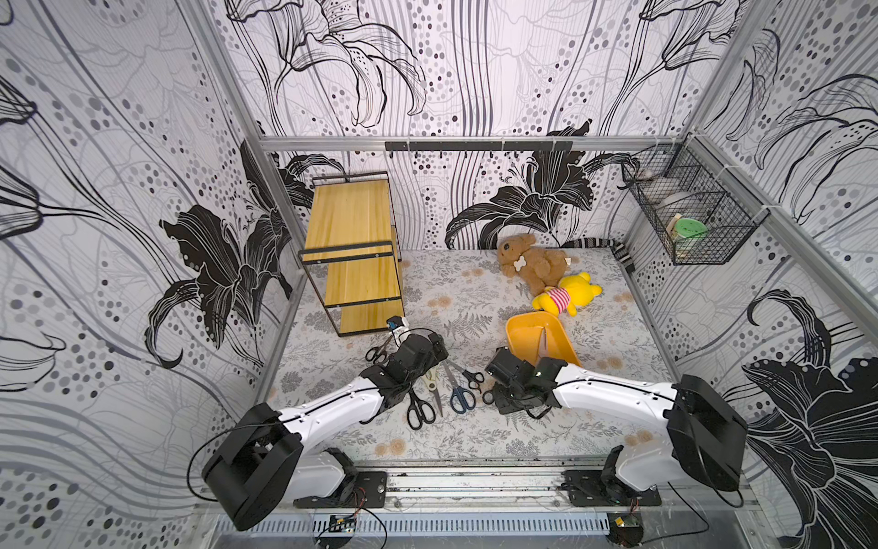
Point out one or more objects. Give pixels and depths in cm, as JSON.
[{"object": "wooden two-tier shelf", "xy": [355, 267], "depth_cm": 95.7}, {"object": "green lidded container", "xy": [686, 231], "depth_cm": 79.8}, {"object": "striped plush tail", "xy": [580, 242], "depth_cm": 123.8}, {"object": "yellow plush toy", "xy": [570, 293], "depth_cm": 102.5}, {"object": "brown teddy bear", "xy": [540, 269], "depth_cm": 103.4}]
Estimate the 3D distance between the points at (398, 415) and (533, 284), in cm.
58.0
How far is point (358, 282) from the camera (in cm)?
92.5
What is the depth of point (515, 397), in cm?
70.0
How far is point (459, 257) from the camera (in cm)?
122.6
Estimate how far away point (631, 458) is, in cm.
60.8
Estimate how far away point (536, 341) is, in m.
0.99
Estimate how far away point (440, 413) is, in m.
0.86
